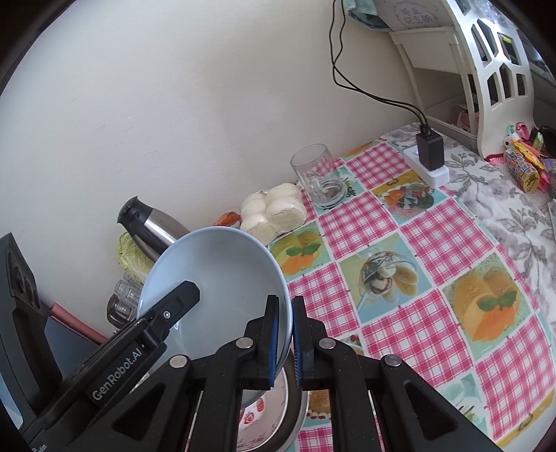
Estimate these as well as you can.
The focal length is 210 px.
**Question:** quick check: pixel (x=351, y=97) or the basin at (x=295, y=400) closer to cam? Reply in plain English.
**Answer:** That would be the basin at (x=295, y=400).

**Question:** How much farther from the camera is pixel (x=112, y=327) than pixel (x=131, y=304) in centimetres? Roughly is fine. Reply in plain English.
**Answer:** Estimated 47 cm.

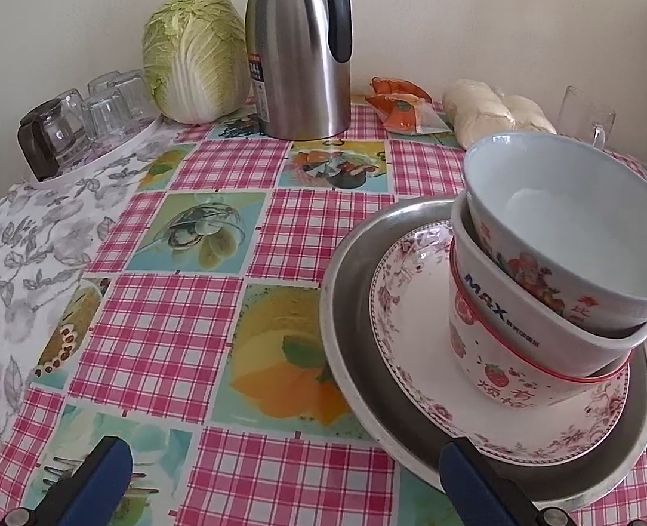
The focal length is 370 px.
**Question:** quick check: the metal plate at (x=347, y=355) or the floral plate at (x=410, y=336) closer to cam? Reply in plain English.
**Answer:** That would be the metal plate.

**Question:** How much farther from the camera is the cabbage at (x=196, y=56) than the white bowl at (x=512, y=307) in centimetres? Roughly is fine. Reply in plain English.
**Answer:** Estimated 28 cm.

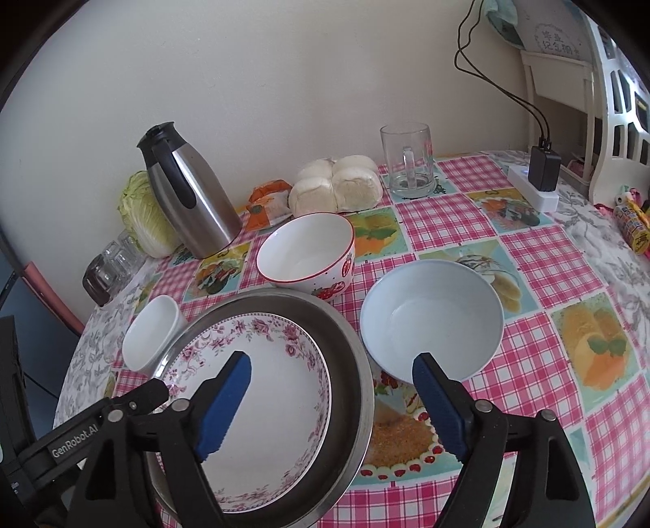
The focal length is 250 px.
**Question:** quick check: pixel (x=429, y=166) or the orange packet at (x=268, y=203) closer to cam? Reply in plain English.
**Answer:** That would be pixel (x=429, y=166).

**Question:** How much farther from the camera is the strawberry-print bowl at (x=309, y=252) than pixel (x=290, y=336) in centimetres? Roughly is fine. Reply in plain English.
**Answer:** Estimated 11 cm.

